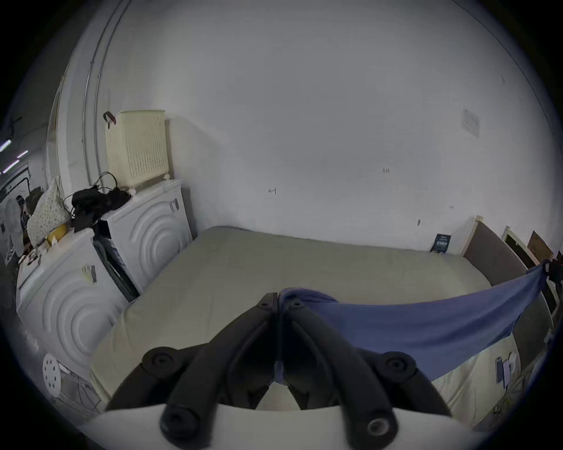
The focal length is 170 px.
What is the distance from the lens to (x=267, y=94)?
28.03 inches

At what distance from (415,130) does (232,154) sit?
107.9 cm

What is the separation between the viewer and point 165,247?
2.734 feet

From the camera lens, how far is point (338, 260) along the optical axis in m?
0.818

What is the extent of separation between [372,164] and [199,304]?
1.060 metres

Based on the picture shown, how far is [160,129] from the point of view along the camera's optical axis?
0.770 m

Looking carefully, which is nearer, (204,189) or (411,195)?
(411,195)

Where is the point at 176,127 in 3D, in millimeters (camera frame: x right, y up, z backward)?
(-727, 683, -871)

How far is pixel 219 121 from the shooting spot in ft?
2.703

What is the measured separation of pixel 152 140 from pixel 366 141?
49.22 inches

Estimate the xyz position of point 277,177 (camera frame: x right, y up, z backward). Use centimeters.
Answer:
(-2.3, 27.6, -92.4)

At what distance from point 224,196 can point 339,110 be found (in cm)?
86.1

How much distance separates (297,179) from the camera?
908 mm

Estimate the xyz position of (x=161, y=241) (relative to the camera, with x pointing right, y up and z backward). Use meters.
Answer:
(-0.698, -0.092, -0.802)

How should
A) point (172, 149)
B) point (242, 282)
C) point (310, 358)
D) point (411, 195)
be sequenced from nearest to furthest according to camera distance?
point (310, 358) < point (242, 282) < point (411, 195) < point (172, 149)

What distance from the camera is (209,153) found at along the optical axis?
3.051 ft

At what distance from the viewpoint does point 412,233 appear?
0.889 meters

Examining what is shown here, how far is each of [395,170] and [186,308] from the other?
1.211m

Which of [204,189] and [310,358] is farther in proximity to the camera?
[204,189]

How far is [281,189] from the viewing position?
95.6 centimetres

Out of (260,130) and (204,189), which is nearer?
(260,130)

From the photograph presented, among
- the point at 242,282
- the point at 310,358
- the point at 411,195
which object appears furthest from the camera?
the point at 411,195

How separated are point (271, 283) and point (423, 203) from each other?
1.012m
